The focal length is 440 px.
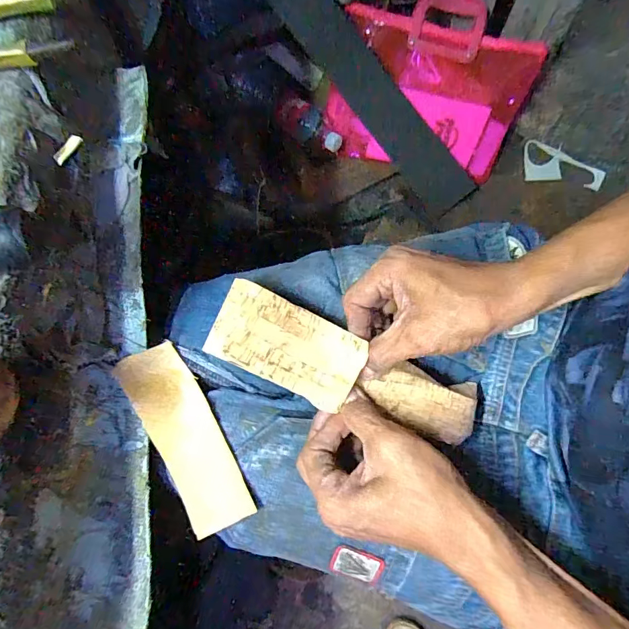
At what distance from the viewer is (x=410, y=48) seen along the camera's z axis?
821 millimetres

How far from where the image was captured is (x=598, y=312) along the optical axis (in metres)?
0.318

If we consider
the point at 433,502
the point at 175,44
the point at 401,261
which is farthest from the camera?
the point at 175,44

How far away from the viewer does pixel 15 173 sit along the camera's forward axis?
28.5 centimetres

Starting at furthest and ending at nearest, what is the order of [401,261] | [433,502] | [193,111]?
[193,111], [401,261], [433,502]

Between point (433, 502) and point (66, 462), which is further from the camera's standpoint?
point (66, 462)

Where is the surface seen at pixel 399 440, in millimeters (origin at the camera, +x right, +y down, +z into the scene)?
(54, 79, 277)

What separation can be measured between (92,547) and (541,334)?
38.5cm

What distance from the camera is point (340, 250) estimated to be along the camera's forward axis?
40.7 centimetres

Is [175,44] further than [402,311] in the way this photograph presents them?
Yes

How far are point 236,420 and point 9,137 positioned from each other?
0.841ft

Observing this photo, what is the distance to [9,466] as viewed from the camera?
26.6 centimetres

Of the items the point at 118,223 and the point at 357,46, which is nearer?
the point at 118,223

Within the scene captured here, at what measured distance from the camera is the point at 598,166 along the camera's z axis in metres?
1.018

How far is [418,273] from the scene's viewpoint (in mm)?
292

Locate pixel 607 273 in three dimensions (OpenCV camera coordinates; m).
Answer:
(0.196, -0.028, 0.294)

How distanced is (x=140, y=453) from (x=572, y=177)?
1084mm

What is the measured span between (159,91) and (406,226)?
1.881 feet

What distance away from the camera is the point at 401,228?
1.005 m

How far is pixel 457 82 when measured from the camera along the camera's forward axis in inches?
33.57

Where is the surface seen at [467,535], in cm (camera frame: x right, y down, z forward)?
(8.9, 12.9, 25.7)

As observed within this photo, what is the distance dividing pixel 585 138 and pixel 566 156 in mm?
60

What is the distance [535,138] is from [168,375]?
100.6cm
